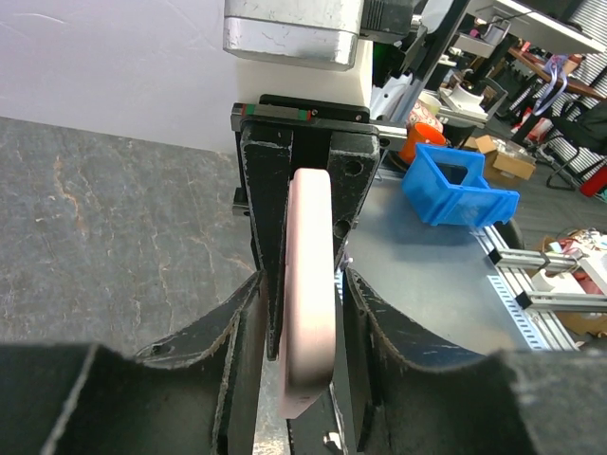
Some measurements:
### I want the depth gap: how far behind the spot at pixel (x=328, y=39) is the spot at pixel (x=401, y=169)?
80.8cm farther.

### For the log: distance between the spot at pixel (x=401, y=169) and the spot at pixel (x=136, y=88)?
About 60.6cm, straight-line.

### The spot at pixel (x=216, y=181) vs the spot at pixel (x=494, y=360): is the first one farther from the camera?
Yep

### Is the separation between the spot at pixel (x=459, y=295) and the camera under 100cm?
Yep

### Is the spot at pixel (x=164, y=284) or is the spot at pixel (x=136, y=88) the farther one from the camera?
the spot at pixel (x=136, y=88)

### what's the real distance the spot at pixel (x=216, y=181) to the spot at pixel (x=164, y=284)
24.9cm or so.

